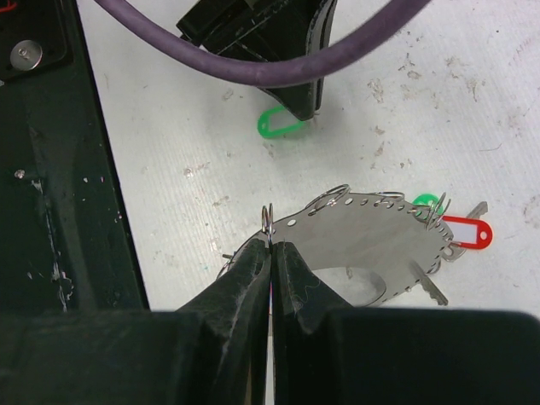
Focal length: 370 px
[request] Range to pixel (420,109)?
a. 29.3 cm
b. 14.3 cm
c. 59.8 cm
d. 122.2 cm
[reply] a
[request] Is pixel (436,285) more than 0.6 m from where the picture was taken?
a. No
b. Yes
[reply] a
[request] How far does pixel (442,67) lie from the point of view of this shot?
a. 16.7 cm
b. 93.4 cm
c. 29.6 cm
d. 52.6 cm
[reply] c
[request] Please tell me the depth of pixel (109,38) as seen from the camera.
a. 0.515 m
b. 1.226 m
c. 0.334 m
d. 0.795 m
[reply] c
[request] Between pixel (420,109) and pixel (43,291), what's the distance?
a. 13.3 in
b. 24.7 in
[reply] a
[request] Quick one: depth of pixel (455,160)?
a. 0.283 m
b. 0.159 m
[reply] a
